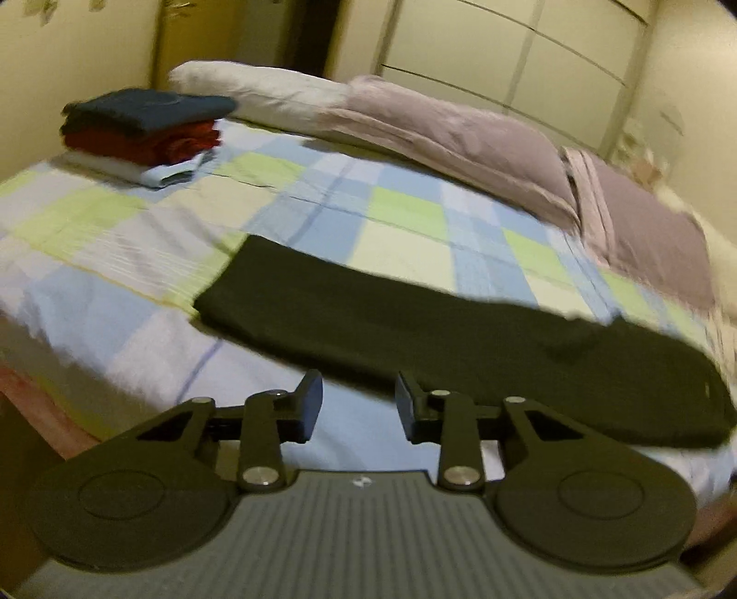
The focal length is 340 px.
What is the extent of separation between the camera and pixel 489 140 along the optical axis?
2.682 feet

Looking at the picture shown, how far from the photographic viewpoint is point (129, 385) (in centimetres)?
21.4

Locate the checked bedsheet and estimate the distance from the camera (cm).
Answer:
(138, 240), 34.0 cm

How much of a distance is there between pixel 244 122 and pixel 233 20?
75.80 inches

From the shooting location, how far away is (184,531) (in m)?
0.041

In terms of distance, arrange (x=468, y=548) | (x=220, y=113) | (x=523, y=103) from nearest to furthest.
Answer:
(x=468, y=548) → (x=220, y=113) → (x=523, y=103)

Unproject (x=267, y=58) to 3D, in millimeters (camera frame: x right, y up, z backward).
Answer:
(-948, 2338, -2755)

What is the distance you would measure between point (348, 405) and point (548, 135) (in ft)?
8.426

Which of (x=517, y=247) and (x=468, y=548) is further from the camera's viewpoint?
(x=517, y=247)

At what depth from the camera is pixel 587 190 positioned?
867mm

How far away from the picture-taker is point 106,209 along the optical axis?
0.368m

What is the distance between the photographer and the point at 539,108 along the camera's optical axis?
1950mm

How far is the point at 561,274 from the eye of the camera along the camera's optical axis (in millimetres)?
630

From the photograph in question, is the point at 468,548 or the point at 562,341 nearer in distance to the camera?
the point at 468,548

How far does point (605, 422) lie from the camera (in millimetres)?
293

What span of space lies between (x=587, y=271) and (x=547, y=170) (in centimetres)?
31.6

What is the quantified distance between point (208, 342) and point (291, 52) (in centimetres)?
356.9

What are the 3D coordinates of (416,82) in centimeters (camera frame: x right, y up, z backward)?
(36.2, 143.2, -200.2)
